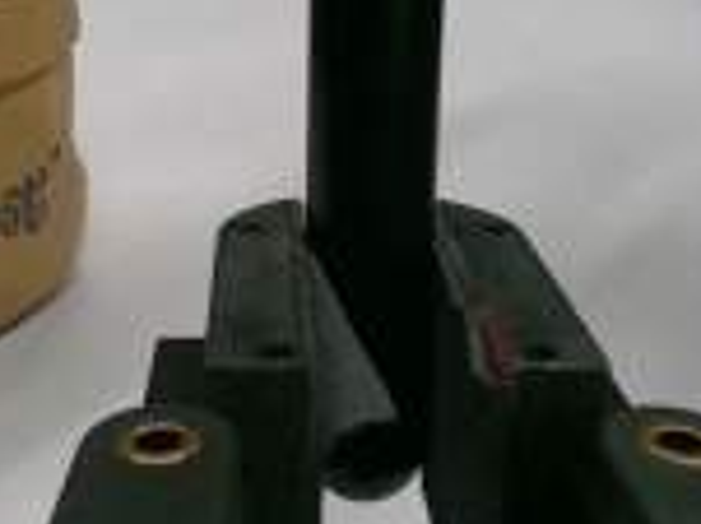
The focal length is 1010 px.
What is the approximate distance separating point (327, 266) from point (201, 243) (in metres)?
0.174

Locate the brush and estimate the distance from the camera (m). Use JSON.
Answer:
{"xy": [378, 11], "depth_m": 0.079}

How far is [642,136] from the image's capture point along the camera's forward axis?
0.349m

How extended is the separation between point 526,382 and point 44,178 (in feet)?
0.521

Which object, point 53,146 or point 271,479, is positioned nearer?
point 271,479

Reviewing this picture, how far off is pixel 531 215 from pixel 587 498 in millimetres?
230

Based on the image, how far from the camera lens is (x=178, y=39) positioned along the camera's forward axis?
1.224ft

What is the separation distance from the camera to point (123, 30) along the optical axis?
0.375 meters

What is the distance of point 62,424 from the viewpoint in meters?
0.196

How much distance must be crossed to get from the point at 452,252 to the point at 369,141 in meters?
0.012

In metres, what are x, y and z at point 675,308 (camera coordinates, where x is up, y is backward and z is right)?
(-0.012, -0.261, 0.081)

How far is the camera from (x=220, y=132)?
313 mm

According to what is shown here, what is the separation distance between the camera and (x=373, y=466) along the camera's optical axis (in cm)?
8.6

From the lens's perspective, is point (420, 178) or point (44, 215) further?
point (44, 215)

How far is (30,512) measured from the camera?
0.577 ft

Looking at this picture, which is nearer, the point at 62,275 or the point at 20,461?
the point at 20,461

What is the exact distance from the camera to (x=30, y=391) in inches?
7.95

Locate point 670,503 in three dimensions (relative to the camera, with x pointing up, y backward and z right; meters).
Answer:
(-0.014, -0.059, 0.018)
